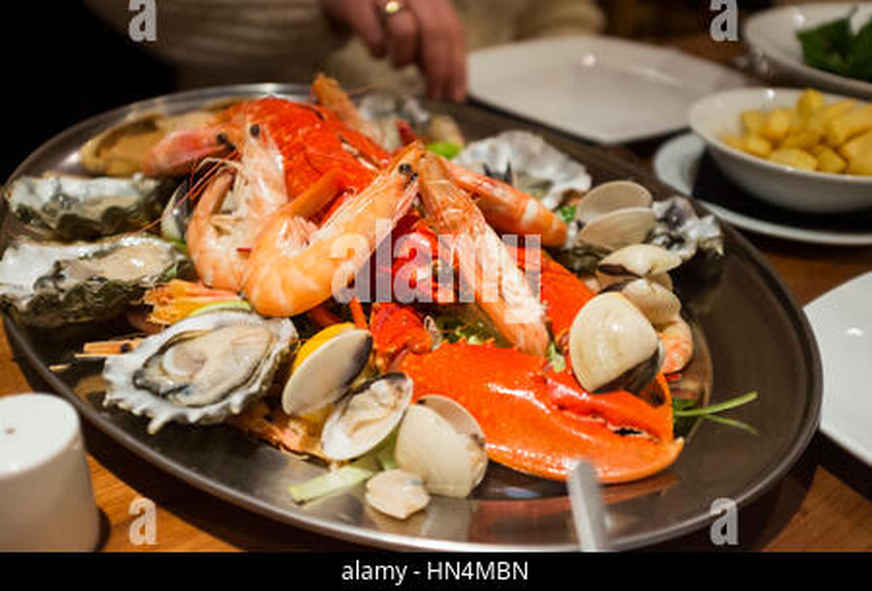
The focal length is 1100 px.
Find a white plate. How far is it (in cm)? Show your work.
Location: (595, 86)
Edges: (469, 78), (743, 84)
Size in the image = √((743 − 469)² + (84 − 78)²) = 274 px
True size ≈ 22.8 cm
Distance = focal length × true size / size in the image = 1100 × 22.8 / 274 = 91.5 cm
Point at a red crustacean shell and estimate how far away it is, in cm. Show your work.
Location: (547, 413)
Edges: (402, 363), (675, 458)
Size in the image = √((675 − 402)² + (458 − 363)²) = 289 px
True size ≈ 12.2 cm
Distance = focal length × true size / size in the image = 1100 × 12.2 / 289 = 46.4 cm
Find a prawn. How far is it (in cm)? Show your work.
Location: (483, 260)
Edges: (421, 159), (543, 355)
Size in the image = √((543 − 421)² + (355 − 159)²) = 231 px
True size ≈ 11.0 cm
Distance = focal length × true size / size in the image = 1100 × 11.0 / 231 = 52.4 cm
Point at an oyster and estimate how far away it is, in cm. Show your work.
Location: (200, 369)
Edges: (105, 398), (295, 336)
Size in the image = √((295 − 105)² + (398 − 336)²) = 200 px
True size ≈ 8.3 cm
Distance = focal length × true size / size in the image = 1100 × 8.3 / 200 = 45.6 cm
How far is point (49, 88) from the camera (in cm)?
87.8
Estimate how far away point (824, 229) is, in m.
0.660
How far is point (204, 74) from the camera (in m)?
0.910
